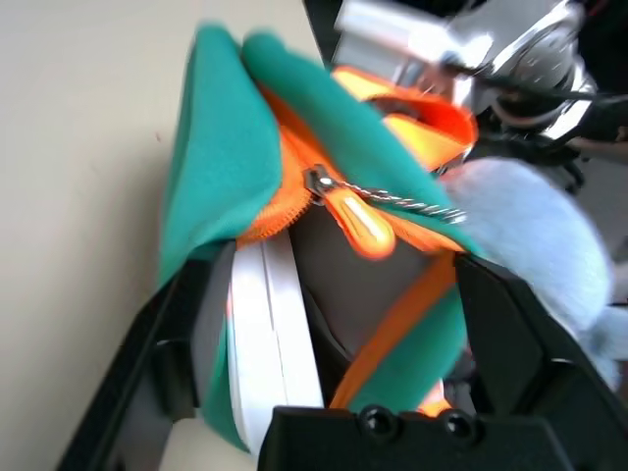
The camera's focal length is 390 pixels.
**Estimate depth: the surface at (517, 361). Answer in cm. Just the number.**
8.7

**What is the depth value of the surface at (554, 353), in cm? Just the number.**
7.7

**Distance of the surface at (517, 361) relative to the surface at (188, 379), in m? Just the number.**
0.072

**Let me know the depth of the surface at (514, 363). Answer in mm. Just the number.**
88

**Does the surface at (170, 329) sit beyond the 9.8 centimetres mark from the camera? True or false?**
false

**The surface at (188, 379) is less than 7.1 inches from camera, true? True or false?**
true

